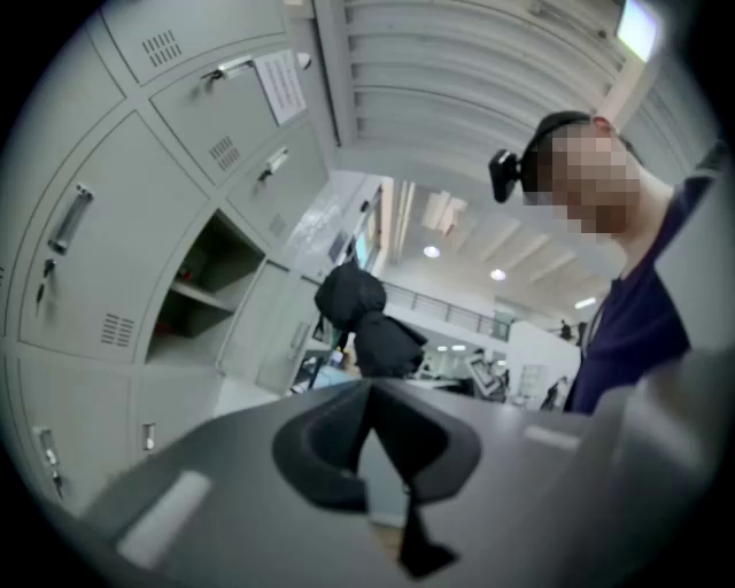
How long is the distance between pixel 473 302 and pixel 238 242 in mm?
6047

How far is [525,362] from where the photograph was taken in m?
3.829

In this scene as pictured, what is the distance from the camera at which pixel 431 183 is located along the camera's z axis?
1.353 metres

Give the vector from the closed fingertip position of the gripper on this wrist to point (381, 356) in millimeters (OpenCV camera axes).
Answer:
(10, 32, 115)

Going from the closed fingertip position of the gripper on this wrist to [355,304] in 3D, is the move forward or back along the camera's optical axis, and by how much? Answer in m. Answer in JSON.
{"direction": "forward", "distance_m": 0.141}

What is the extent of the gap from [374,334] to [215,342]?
0.656m

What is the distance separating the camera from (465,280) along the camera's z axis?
17.415ft

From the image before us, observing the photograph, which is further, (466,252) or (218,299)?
(466,252)

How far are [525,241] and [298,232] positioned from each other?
5076 millimetres

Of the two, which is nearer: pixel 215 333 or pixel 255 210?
pixel 255 210

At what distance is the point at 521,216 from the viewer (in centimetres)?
120.8

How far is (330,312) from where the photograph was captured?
0.261 meters

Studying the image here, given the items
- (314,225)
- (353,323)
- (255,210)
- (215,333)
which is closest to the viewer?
(353,323)

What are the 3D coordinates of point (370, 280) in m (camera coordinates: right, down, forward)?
(0.002, -0.020, 0.277)

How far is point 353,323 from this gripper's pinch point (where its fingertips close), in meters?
0.153

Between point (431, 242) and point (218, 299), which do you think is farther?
point (431, 242)

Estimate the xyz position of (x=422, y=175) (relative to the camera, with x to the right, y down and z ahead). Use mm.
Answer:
(469, -1044, 1320)

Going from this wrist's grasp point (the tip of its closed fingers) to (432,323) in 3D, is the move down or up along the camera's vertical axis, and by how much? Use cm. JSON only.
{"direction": "down", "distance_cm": 90.3}

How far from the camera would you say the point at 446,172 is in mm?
1215

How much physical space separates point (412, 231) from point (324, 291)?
5.216 m

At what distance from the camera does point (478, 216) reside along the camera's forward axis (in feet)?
11.748

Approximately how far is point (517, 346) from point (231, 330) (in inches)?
255.09

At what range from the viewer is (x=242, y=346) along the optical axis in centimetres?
48.2

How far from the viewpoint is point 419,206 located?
4.118 metres

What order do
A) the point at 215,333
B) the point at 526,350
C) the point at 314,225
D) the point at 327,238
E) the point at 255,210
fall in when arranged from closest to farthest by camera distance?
the point at 255,210 → the point at 215,333 → the point at 314,225 → the point at 327,238 → the point at 526,350

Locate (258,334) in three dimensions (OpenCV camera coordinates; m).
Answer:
(-0.358, 0.136, 0.503)

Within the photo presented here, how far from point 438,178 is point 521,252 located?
427.0 centimetres
